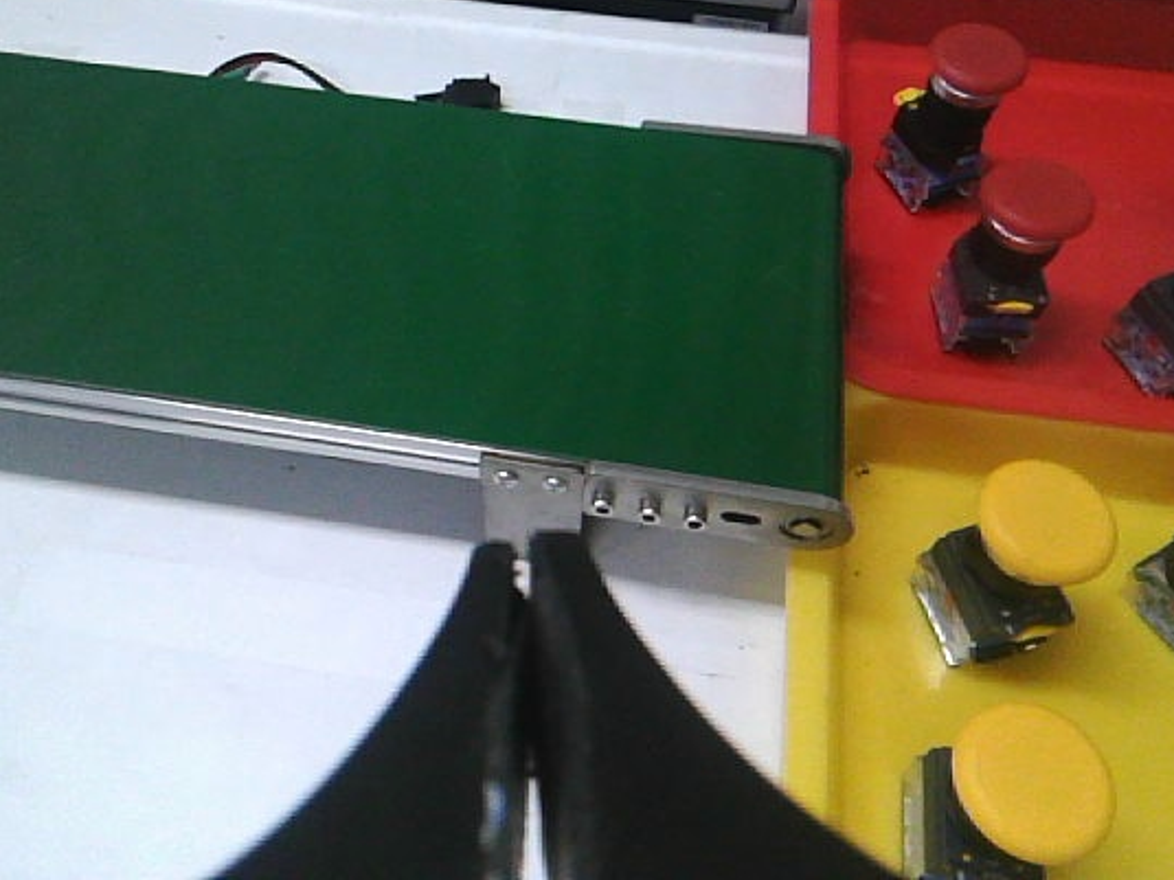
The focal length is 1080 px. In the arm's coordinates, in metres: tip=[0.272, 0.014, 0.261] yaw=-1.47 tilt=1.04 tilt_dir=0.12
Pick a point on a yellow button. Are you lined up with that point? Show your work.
Yellow button: pixel (1034, 786)
Where the gripper would land if lowered vertically: below the picture
Gap right in the picture ~ 0.115 m
Gap up in the picture ~ 0.032 m
Picture right, in the arm's axes = (cos(yaw), sin(yaw)) = (cos(-1.47), sin(-1.47)) = (0.101, -0.995)
Picture up, in the arm's axes = (-sin(yaw), cos(yaw)) = (0.995, 0.101)
Move = gap right * picture right + gap up * picture up = 0.115 * (0.101, -0.995) + 0.032 * (0.995, 0.101) = (0.043, -0.111) m
Goal = tip + move = (0.272, 0.014) + (0.043, -0.111) = (0.315, -0.097) m
Distance to move = sqrt(0.043**2 + (-0.111)**2) = 0.119 m
Lined up (within 0.02 m)? 0.119 >= 0.02, so no
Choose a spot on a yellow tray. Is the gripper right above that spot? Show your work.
Yellow tray: pixel (872, 692)
Where the gripper would land if lowered vertically: below the picture
Gap right in the picture ~ 0.101 m
Gap up in the picture ~ 0.081 m
Picture right, in the arm's axes = (cos(yaw), sin(yaw)) = (cos(-1.47), sin(-1.47)) = (0.101, -0.995)
Picture up, in the arm's axes = (-sin(yaw), cos(yaw)) = (0.995, 0.101)
Move = gap right * picture right + gap up * picture up = 0.101 * (0.101, -0.995) + 0.081 * (0.995, 0.101) = (0.091, -0.092) m
Goal = tip + move = (0.272, 0.014) + (0.091, -0.092) = (0.363, -0.078) m
Distance to move = sqrt(0.091**2 + (-0.092)**2) = 0.129 m
Lined up (within 0.02 m)? 0.129 >= 0.02, so no
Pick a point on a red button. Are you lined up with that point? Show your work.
Red button: pixel (979, 58)
Where the gripper would land if lowered vertically: below the picture
Gap right in the picture ~ 0.169 m
Gap up in the picture ~ 0.297 m
Picture right, in the arm's axes = (cos(yaw), sin(yaw)) = (cos(-1.47), sin(-1.47)) = (0.101, -0.995)
Picture up, in the arm's axes = (-sin(yaw), cos(yaw)) = (0.995, 0.101)
Move = gap right * picture right + gap up * picture up = 0.169 * (0.101, -0.995) + 0.297 * (0.995, 0.101) = (0.313, -0.138) m
Goal = tip + move = (0.272, 0.014) + (0.313, -0.138) = (0.585, -0.124) m
Distance to move = sqrt(0.313**2 + (-0.138)**2) = 0.342 m
Lined up (within 0.02 m)? 0.342 >= 0.02, so no
